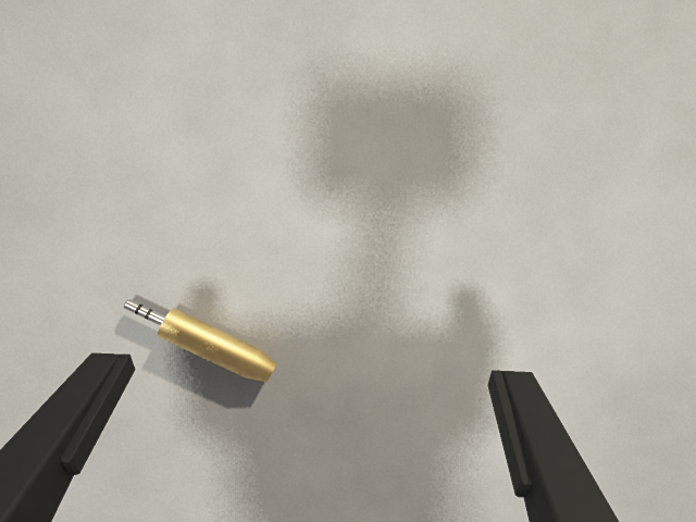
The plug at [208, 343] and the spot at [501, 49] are fourteen centimetres apart.
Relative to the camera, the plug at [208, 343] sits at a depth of fifteen centimetres.
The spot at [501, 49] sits sixteen centimetres from the camera.
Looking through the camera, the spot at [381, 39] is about sixteen centimetres away.
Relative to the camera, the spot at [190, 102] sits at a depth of sixteen centimetres.
